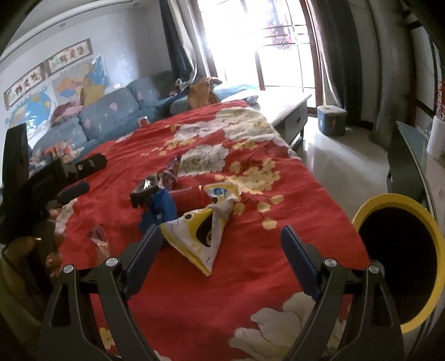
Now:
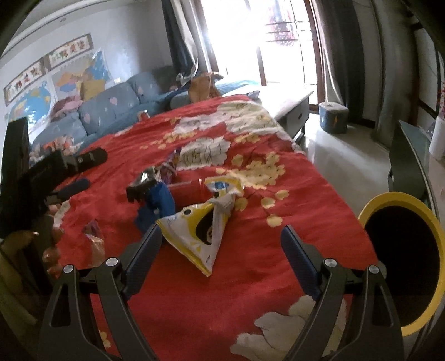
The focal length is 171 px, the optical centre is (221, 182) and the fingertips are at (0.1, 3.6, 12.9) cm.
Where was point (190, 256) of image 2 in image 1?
[191, 257]
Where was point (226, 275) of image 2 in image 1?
[225, 275]
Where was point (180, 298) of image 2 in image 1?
[180, 297]
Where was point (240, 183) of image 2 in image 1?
[237, 189]
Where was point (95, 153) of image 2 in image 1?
[95, 160]
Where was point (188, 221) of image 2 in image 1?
[189, 225]
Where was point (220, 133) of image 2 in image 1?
[219, 141]
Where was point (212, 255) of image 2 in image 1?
[212, 256]
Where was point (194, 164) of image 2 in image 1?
[194, 171]
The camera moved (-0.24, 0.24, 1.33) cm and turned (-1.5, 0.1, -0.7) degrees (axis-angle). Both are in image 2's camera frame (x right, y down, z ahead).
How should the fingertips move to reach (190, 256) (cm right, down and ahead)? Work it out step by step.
Same point in image 1: (191, 257)
Lens distortion: small
With the camera's turn undone = (191, 257) rotated by (1.5, -0.1, 0.7) degrees = (190, 251)
Disparity in y = 251 - 256 = -5 px, too small to triangulate
Estimated depth ≈ 14.7 cm
Right of the camera ≈ -2.8 cm
Down from the camera ≈ 6.9 cm
From the fingertips = (right, down, depth) - fingertips = (-2.8, 6.9, 14.7) - (0.1, 3.6, 12.9) = (-2.9, 3.3, 1.8) cm
Between the fingers? no
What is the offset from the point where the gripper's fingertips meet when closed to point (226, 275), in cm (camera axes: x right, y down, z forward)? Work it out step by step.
Same point in image 1: (225, 275)
Lens distortion: too large to triangulate
Estimated depth ≈ 13.7 cm
Right of the camera ≈ 0.5 cm
Down from the camera ≈ 8.4 cm
From the fingertips = (right, down, depth) - fingertips = (0.5, 8.4, 13.7) - (0.1, 3.6, 12.9) = (0.4, 4.8, 0.8) cm
Between the fingers? no
